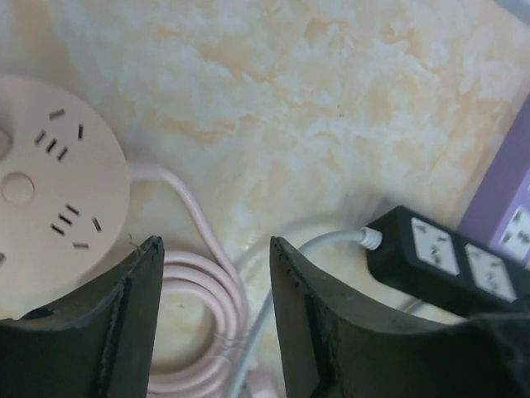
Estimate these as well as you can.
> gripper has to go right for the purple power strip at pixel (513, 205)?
Yes.
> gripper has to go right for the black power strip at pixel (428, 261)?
Yes.
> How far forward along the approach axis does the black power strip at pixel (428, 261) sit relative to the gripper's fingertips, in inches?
1.4 in.
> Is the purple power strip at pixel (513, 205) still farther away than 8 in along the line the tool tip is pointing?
No.
